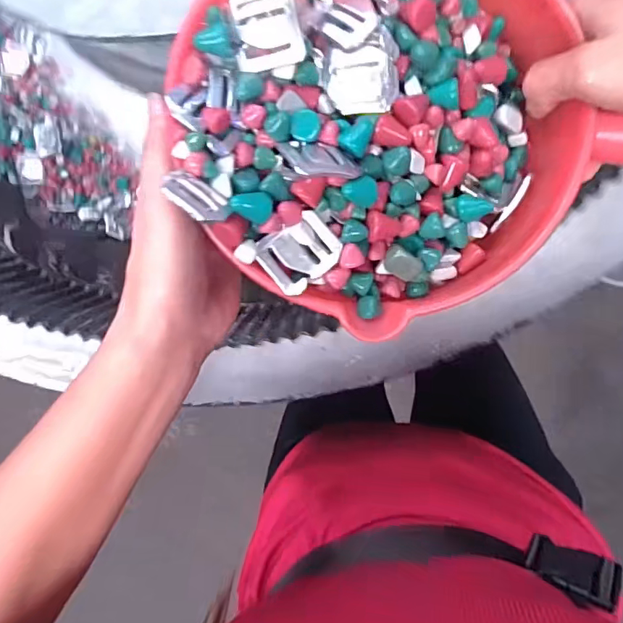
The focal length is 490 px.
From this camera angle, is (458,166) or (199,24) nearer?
(199,24)

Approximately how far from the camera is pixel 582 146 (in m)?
0.220

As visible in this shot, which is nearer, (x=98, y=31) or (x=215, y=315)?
(x=215, y=315)

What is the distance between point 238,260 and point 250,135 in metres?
0.057

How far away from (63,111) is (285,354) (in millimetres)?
432

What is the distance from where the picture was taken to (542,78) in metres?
0.213

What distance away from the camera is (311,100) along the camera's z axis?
8.58 inches

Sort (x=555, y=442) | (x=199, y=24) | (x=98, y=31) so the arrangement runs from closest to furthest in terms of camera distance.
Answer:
(x=199, y=24) < (x=98, y=31) < (x=555, y=442)

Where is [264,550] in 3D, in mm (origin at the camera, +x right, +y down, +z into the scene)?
(-37, 182, 400)

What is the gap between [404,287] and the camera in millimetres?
245

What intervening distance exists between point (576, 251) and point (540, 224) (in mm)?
129

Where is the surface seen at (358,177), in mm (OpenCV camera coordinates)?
(21, -60, 213)

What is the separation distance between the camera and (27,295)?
428mm

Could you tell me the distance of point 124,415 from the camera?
0.225 meters

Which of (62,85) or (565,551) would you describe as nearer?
(565,551)

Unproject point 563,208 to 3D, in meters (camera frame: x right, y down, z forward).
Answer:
(0.117, -0.049, 0.224)

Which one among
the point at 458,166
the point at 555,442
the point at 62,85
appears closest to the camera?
the point at 458,166

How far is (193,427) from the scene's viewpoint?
1528mm

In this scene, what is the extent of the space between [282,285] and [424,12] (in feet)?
0.464

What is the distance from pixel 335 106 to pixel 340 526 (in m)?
0.296

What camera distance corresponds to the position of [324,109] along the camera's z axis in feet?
0.715

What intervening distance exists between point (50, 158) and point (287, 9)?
0.479 m

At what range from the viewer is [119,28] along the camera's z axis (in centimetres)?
30.6
